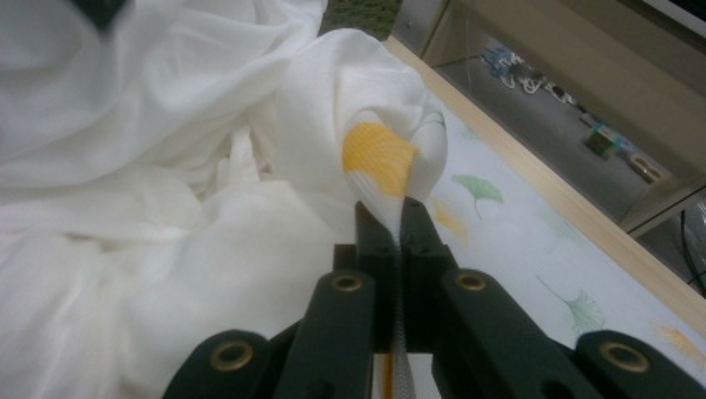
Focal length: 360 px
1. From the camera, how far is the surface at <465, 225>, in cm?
32.3 cm
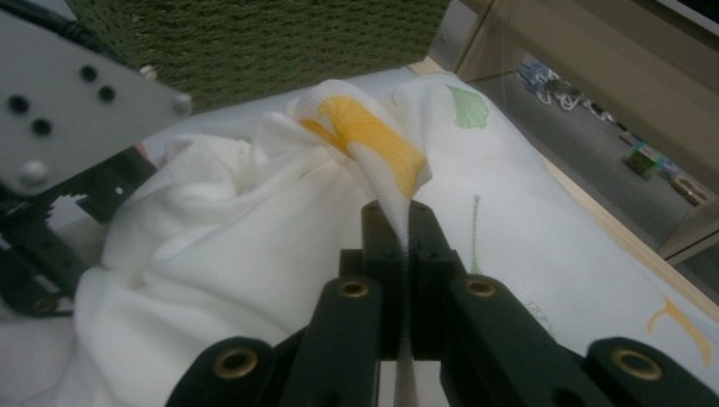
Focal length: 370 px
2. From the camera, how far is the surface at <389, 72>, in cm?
47.7 cm
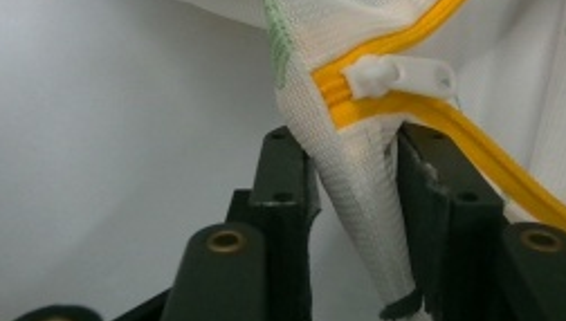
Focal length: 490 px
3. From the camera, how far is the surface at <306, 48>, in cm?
9.7 cm
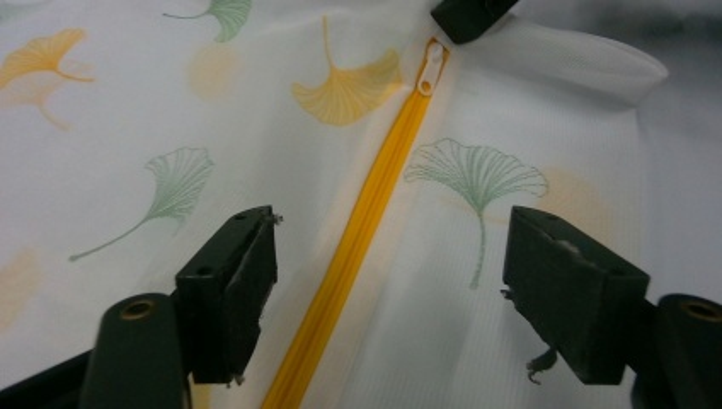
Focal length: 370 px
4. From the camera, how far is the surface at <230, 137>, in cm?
17.4 cm
